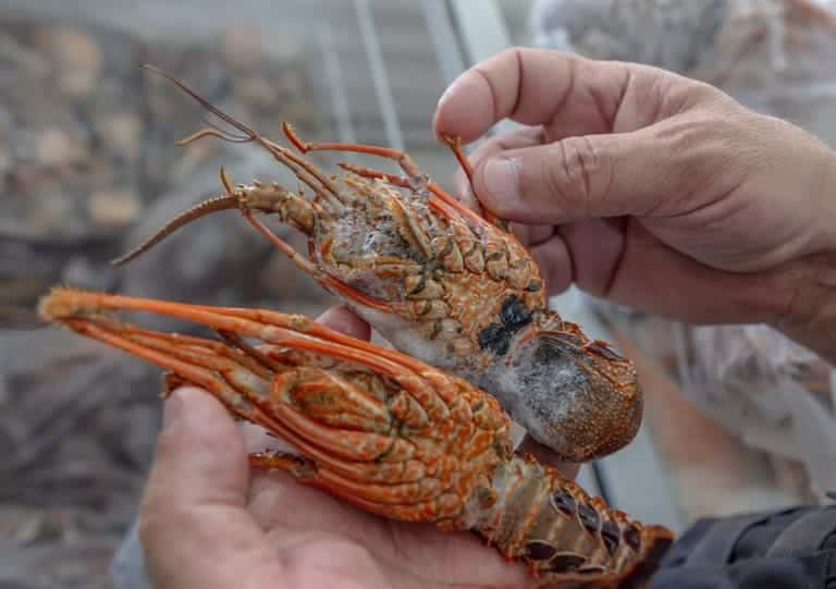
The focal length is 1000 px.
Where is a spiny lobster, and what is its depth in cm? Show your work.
Position in the image: (383, 432)
Endpoints: (57, 289), (658, 563)
Span in the image = sqrt((658 - 57)^2 + (563 - 289)^2) = 661 px
Real span: about 20.5 cm
Depth = focal length * real span / span in the image = 1000 * 20.5 / 661 = 31.0 cm
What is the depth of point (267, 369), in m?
0.306
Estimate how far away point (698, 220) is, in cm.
38.8
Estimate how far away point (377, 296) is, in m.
0.332
